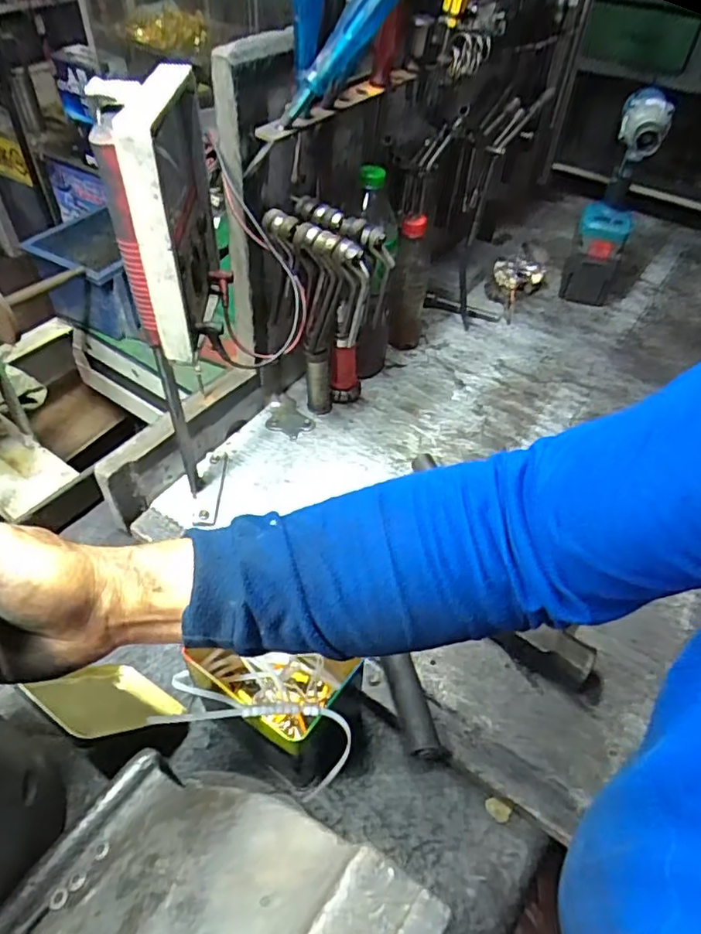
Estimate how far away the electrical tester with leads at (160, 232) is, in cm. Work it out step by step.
Edge pixels: (149, 74), (190, 364)
Real size: about 22.0 cm
Size in pixels = sqrt((190 - 149)^2 + (364 - 74)^2) = 293 px
Focal length: about 590 px
Depth = focal length * real size / size in pixels = 590 * 22.0 / 293 = 44.3 cm
